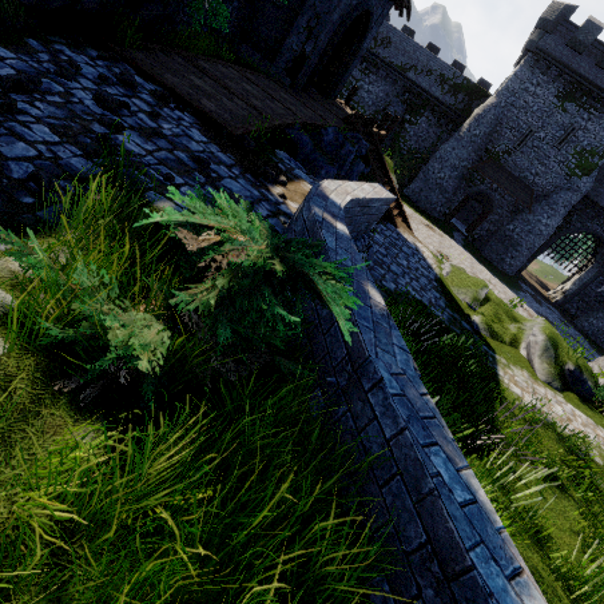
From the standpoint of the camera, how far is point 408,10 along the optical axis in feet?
63.9

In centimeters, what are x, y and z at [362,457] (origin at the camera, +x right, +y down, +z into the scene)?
(39, 102, 283)

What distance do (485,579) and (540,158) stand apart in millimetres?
41313

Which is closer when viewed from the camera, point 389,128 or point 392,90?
point 389,128

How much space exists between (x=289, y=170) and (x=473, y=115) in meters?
35.1

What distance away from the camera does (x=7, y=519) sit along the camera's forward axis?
164 cm

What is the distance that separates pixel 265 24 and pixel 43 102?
14159 millimetres

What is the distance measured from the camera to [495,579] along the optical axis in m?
2.09

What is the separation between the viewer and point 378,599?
2.44 meters

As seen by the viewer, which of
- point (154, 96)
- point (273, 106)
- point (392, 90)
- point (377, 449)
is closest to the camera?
point (377, 449)

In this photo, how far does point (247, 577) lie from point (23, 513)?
1.02 m

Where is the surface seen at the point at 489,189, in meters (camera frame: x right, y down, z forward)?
(16.11, -9.80, 38.54)

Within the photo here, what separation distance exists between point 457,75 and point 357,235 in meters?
38.1

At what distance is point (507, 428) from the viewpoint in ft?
32.3

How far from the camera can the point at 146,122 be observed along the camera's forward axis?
5659 millimetres

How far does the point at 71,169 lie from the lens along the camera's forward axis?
12.4ft

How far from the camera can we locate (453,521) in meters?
2.22

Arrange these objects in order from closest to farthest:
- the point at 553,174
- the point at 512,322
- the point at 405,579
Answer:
the point at 405,579, the point at 512,322, the point at 553,174

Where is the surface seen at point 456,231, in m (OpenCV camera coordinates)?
(13.74, -6.33, 39.82)

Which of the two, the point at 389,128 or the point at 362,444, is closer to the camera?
the point at 362,444

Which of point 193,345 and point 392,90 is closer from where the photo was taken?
point 193,345

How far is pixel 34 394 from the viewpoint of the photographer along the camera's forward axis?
81.2 inches

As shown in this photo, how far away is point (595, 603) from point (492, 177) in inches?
1426
